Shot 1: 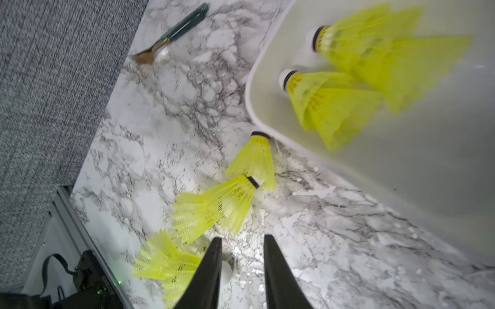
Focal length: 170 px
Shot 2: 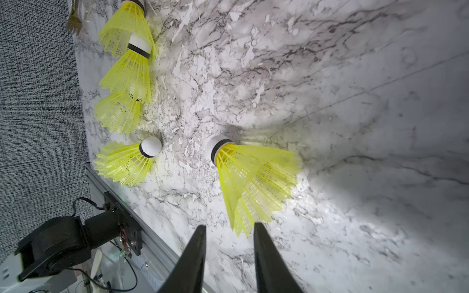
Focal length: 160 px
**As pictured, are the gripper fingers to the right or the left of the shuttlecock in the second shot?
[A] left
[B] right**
[B]

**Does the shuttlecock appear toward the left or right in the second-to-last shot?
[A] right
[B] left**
[A]

